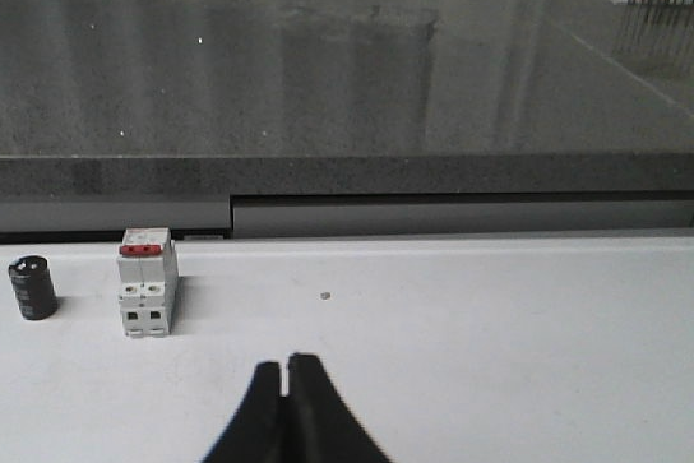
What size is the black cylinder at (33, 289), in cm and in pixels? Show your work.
Actual span ≈ 5.4 cm
Edges: (24, 256), (41, 319)
Apparent span = √((41 - 24)² + (319 - 256)²) = 65 px
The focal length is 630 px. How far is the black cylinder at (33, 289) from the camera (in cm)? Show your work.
Depth = focal length · actual span / apparent span = 630 · 5.4 / 65 = 52.3 cm
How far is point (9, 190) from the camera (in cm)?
57.3
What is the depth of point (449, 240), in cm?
62.2
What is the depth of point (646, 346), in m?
0.497
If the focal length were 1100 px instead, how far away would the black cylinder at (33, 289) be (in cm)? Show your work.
Depth = focal length · actual span / apparent span = 1100 · 5.4 / 65 = 91.4 cm
